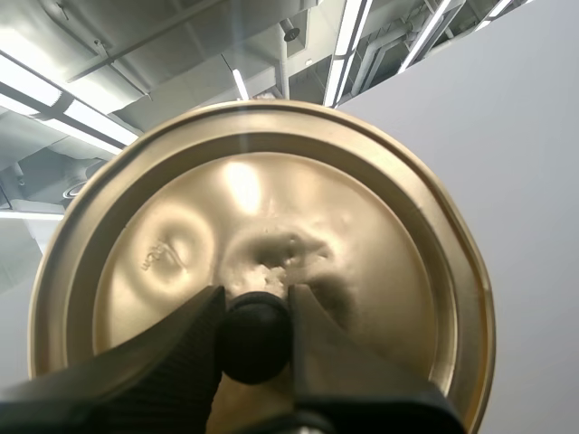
the camera and the point at x=546, y=95 less than 60 cm apart?
Yes.

I want to know how far the point at x=543, y=180 is from the camera. Measure in cm. Roughly is fine. Leave out the unit.
39

How far is the point at x=473, y=164 from me, looking through this camera? Measure in cm. Roughly is fine. Leave out the unit.
39

Range to the point at x=401, y=135? Measure in cm. Roughly is fine. Leave out the unit.
40

So how far away from us is the point at x=518, y=93 in this picture? Measure in cm. Roughly is fine. Leave out the unit.
40

